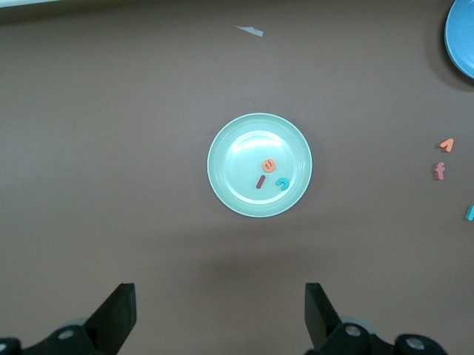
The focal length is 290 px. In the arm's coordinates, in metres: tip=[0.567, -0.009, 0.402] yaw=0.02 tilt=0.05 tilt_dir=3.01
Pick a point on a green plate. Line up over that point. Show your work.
Green plate: pixel (255, 138)
Going straight down, the gripper lands at: (243, 195)
Error right in the picture ≈ 0.025 m
Error up in the picture ≈ 0.111 m
Picture right, in the arm's axes = (cos(yaw), sin(yaw)) = (cos(0.02), sin(0.02)) = (1.000, 0.020)
Picture up, in the arm's axes = (-sin(yaw), cos(yaw)) = (-0.020, 1.000)
Move = error right × picture right + error up × picture up = 0.025 × (1.000, 0.020) + 0.111 × (-0.020, 1.000) = (0.023, 0.112) m
New position = tip + move = (0.567, -0.009) + (0.023, 0.112) = (0.590, 0.103) m
Length of the move = √(0.023² + 0.112²) = 0.114 m
Lined up already (within 0.02 m)? 0.114 ≥ 0.02, so no
